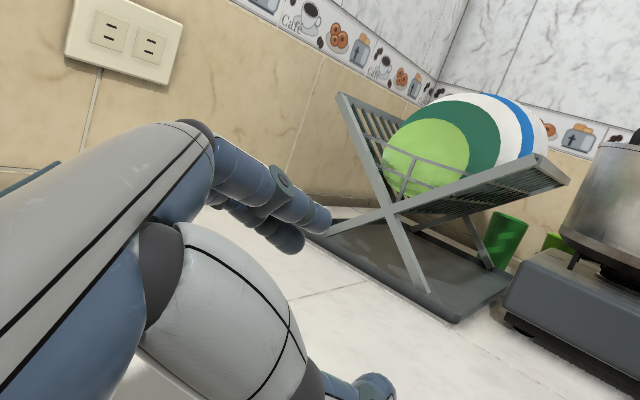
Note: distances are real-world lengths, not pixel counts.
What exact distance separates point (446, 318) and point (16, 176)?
47.7 cm

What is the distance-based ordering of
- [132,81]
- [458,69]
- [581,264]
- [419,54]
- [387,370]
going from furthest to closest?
[458,69]
[419,54]
[581,264]
[132,81]
[387,370]

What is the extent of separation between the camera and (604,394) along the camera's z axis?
1.450 feet

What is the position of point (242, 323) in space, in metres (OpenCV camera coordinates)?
(-0.015, 0.024, 0.083)

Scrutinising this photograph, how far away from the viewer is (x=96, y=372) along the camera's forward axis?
60 mm

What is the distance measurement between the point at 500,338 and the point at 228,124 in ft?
1.462

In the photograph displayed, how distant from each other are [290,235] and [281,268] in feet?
0.917

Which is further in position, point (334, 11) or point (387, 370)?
point (334, 11)

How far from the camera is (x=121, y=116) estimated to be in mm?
470

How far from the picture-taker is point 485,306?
59.0cm

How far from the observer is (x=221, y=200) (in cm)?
17.3

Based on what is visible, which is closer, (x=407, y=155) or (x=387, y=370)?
(x=387, y=370)

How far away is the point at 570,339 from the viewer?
18.96 inches

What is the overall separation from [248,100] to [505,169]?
35.5cm

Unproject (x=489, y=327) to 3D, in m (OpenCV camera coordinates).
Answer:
(0.209, 0.157, 0.515)

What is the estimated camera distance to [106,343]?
0.062m

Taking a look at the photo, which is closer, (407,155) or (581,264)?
(407,155)

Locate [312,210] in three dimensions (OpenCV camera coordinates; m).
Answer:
(-0.003, 0.005, 0.182)

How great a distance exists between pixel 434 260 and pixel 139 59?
54.1 centimetres

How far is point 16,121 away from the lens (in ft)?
1.299

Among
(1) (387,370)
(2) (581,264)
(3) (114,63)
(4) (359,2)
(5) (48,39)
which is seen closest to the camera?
(1) (387,370)

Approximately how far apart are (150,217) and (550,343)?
54.6 cm

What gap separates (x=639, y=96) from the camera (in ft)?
2.616
